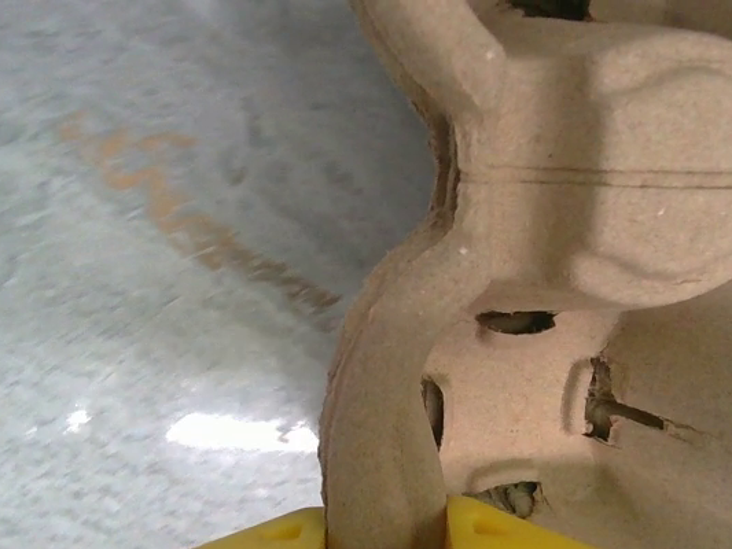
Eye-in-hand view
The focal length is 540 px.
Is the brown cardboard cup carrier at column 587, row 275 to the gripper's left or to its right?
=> right
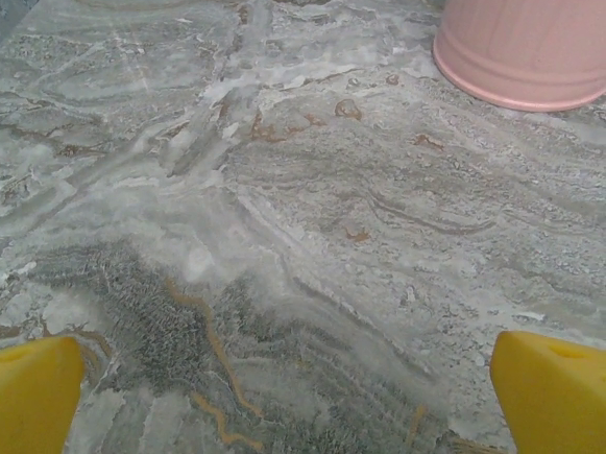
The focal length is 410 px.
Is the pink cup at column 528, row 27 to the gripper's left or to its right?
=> right
